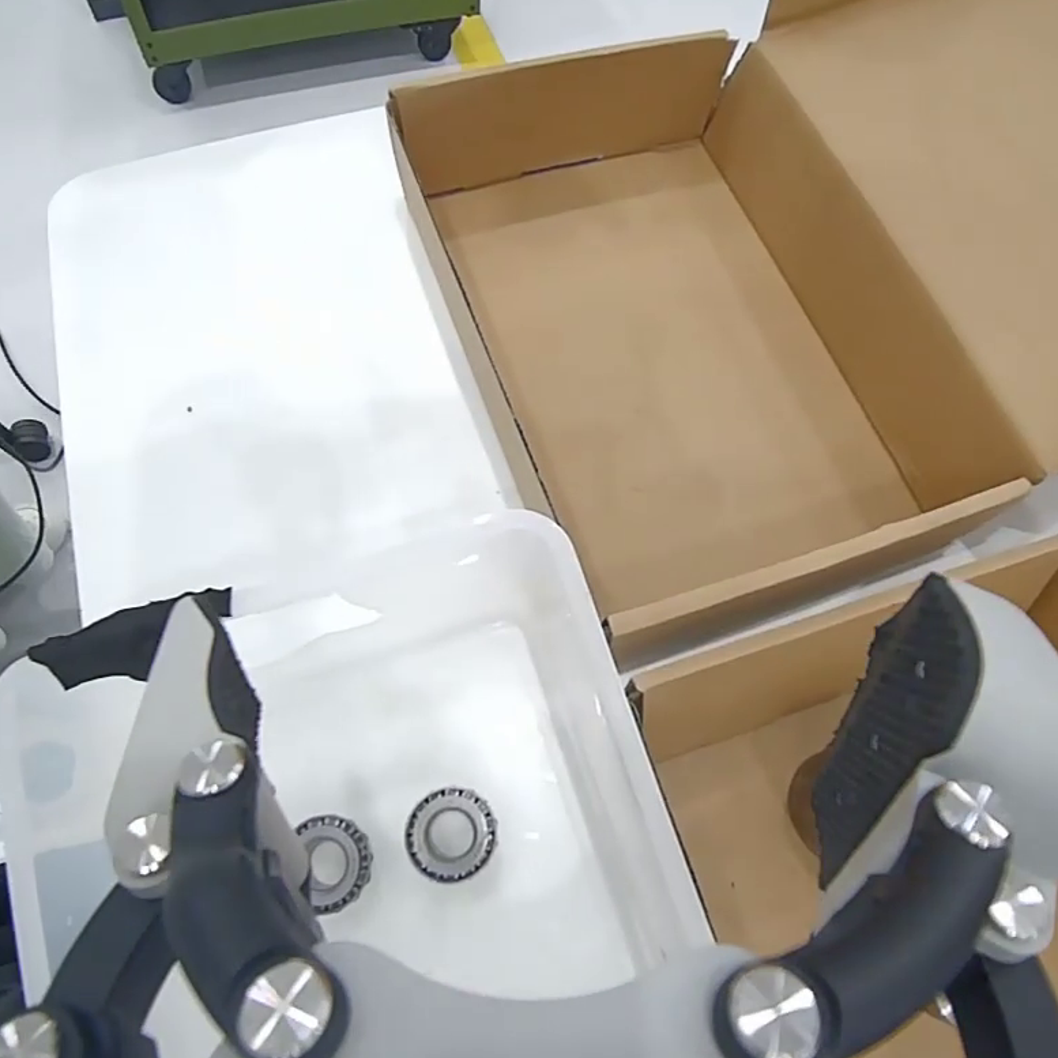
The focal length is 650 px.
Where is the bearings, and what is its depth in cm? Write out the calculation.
Pixel: (451, 831)
Endpoints: (450, 786), (450, 884)
Apparent span = 884 - 786 = 98 px
Physical span ≈ 3.8 cm
Depth = focal length * physical span / apparent span = 650 * 3.8 / 98 = 25.2 cm
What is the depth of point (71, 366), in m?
0.348
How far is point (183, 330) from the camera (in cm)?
35.8
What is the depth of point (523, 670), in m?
0.304
